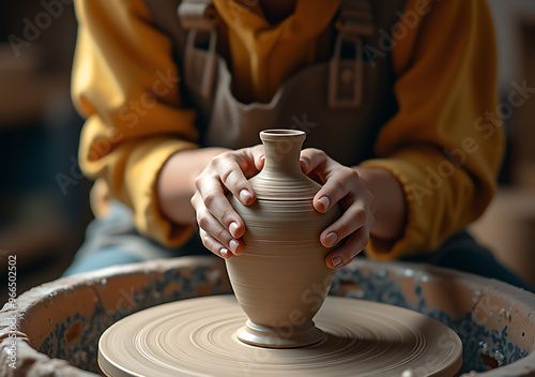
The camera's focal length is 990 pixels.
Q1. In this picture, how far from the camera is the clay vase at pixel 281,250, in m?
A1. The depth of the clay vase at pixel 281,250 is 0.857 m.

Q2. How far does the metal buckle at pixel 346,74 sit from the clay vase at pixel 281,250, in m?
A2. The 3D distance between the clay vase at pixel 281,250 and the metal buckle at pixel 346,74 comes to 0.336 m.

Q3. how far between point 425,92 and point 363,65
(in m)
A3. Point 363,65 lies at a distance from point 425,92 of about 0.079 m.

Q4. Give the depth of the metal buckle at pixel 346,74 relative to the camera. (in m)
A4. The camera is separated from the metal buckle at pixel 346,74 by 1.128 m.

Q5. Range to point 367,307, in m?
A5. The estimated depth of point 367,307 from the camera is 0.992 m.

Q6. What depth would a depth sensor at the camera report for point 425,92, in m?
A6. From the lens, point 425,92 is about 1.137 m away.

